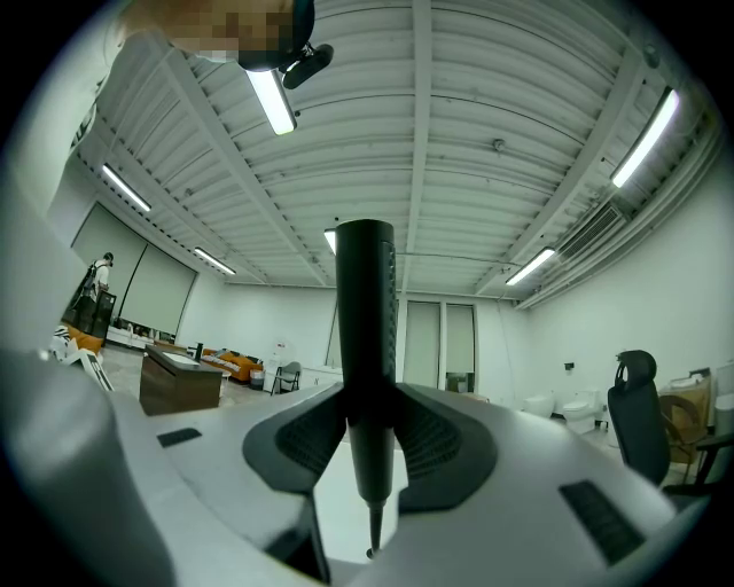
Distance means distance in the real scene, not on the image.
If I drew a straight line from point <311, 275> to point <312, 234>, how long would it be?
1.78 metres
What's the depth to point <312, 234>?
2.84 metres
Say which is nearer to the lens: point <294, 204> or point <454, 286>.
point <294, 204>
What distance separates point <268, 345> from the camera?
4.07 metres
How far back from the lens is point <424, 260>?
3.20 metres
Tell me the distance from the viewpoint to point <311, 275>.
4.45 metres
Distance of point <294, 204> relative to point <424, 260>?
2.45 metres
